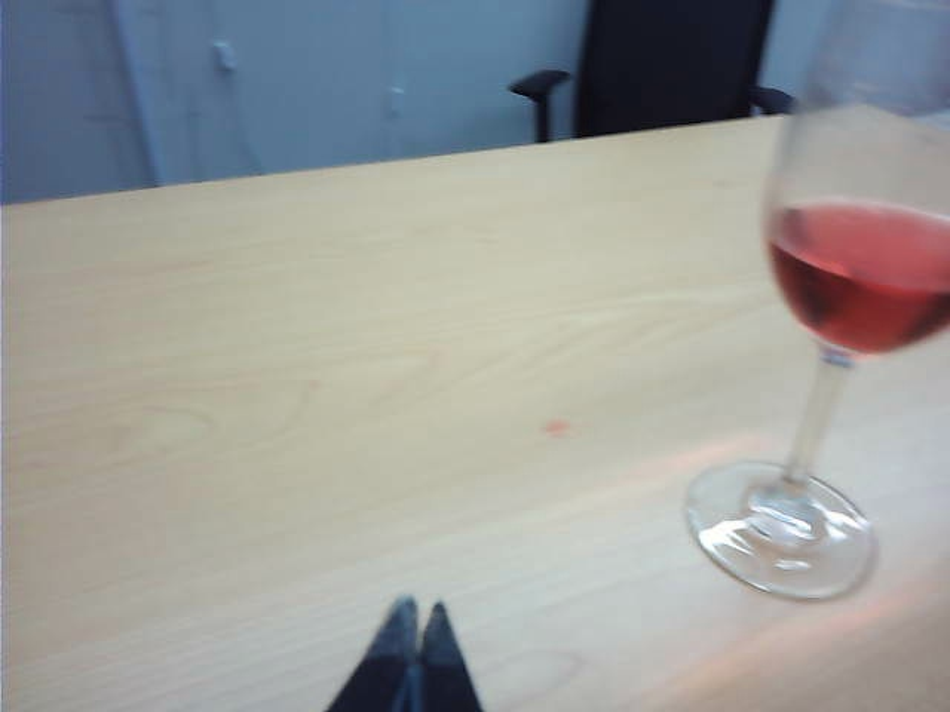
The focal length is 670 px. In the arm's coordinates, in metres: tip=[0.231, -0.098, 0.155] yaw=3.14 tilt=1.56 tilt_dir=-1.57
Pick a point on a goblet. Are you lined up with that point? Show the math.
Goblet: at (831, 343)
Going straight down, the gripper lands: below the picture
Error right in the picture ≈ 0.117 m
Error up in the picture ≈ 0.126 m
Picture right, in the arm's axes = (cos(yaw), sin(yaw)) = (cos(3.14), sin(3.14)) = (-1.000, 0.002)
Picture up, in the arm's axes = (-sin(yaw), cos(yaw)) = (-0.002, -1.000)
Move = error right × picture right + error up × picture up = 0.117 × (-1.000, 0.002) + 0.126 × (-0.002, -1.000) = (-0.117, -0.126) m
Target = tip + move = (0.231, -0.098) + (-0.117, -0.126) = (0.114, -0.224) m
Distance to move = √((-0.117)² + (-0.126)²) = 0.172 m
Lined up (within 0.02 m)? 0.172 ≥ 0.02, so no
